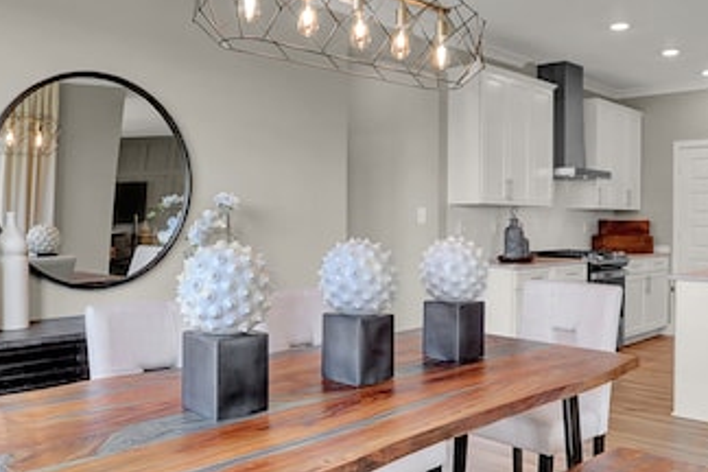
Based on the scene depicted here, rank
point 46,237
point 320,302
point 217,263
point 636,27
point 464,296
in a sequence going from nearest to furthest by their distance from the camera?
1. point 217,263
2. point 464,296
3. point 320,302
4. point 46,237
5. point 636,27

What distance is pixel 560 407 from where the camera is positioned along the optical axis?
8.41 feet

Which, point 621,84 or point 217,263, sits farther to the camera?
point 621,84

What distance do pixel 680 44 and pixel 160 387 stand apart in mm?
5440

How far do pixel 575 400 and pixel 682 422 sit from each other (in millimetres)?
2143

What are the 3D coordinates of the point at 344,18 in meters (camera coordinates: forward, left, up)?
(4.73, 0.07, 1.48)

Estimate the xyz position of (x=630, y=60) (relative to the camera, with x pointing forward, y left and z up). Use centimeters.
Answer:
(630, -247, 158)

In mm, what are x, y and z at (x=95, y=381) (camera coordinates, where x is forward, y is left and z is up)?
(1886, 701, -392)

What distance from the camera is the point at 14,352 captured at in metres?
2.89

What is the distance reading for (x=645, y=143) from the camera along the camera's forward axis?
25.2 feet

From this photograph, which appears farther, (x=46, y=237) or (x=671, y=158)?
(x=671, y=158)

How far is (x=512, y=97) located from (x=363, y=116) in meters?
1.28

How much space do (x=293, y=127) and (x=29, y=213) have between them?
65.3 inches

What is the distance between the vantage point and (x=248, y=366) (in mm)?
1582

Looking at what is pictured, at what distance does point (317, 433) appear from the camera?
4.76 feet

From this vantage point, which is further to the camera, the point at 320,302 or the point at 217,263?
the point at 320,302

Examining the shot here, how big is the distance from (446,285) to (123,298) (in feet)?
6.74

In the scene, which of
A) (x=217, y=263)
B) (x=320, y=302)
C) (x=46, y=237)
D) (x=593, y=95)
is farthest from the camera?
(x=593, y=95)

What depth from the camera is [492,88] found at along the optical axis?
5.53 metres

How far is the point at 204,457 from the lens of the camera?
50.9 inches

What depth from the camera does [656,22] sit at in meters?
5.14

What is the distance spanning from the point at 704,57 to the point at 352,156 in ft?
10.9

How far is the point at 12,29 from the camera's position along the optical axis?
315cm
